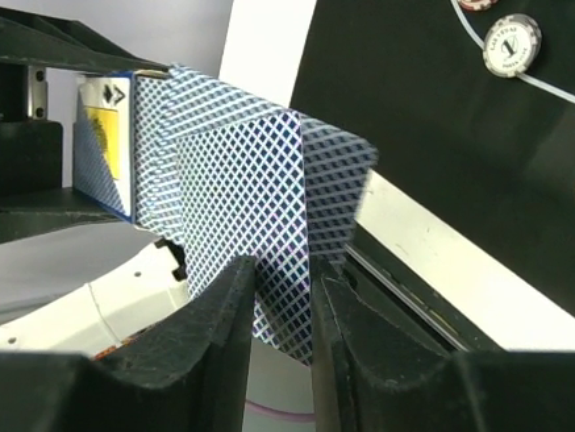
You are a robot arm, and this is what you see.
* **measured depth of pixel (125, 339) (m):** 0.488
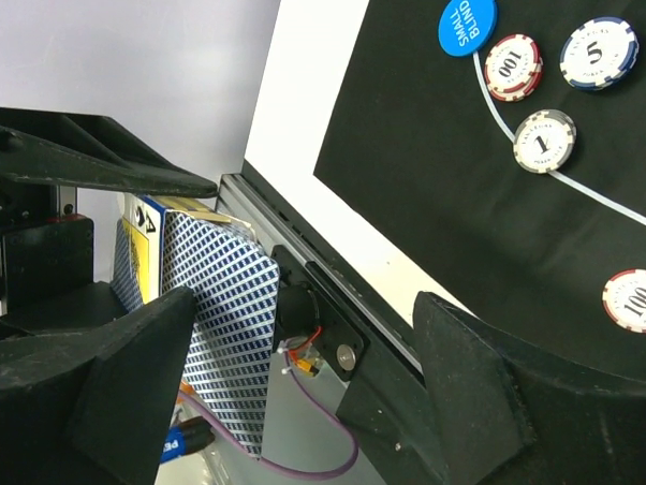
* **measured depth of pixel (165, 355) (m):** 0.112
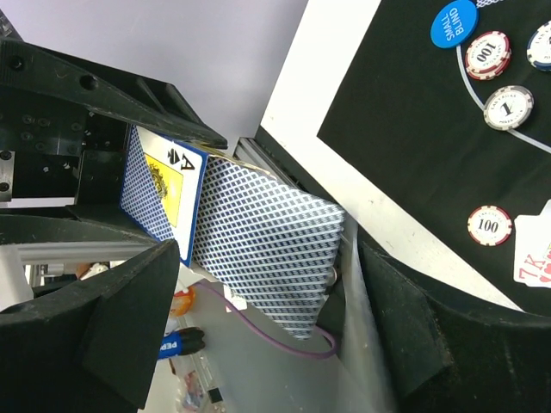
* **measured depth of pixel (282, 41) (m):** 0.651
